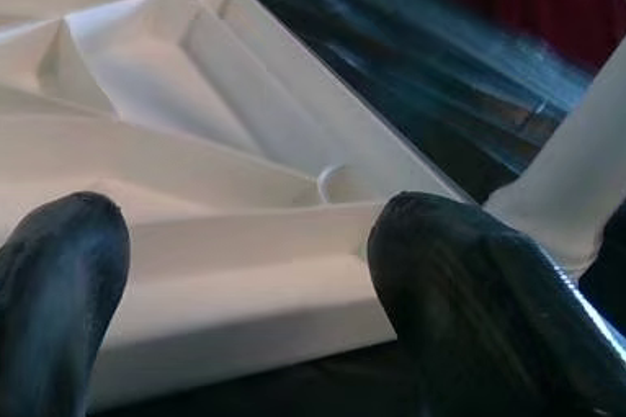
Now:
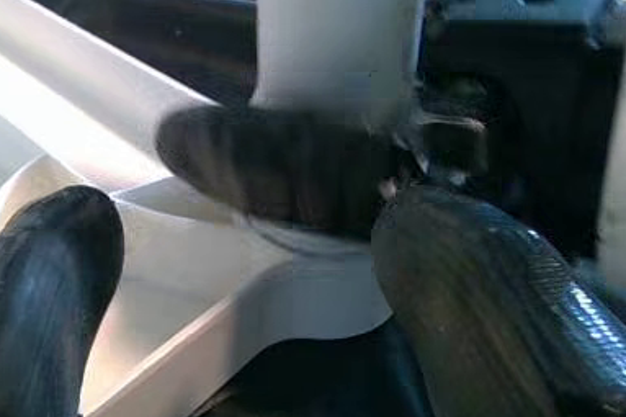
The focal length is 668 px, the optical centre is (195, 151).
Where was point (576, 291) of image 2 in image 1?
on the gripper
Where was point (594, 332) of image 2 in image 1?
on the gripper
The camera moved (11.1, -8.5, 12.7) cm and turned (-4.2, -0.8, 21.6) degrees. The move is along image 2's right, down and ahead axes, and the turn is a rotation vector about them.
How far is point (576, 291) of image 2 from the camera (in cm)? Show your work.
Match in image 1: it moves with the camera, so can't triangulate
Depth by eye: about 6.6 cm
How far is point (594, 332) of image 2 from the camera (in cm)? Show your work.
Match in image 1: it moves with the camera, so can't triangulate
Depth by eye: about 6.1 cm
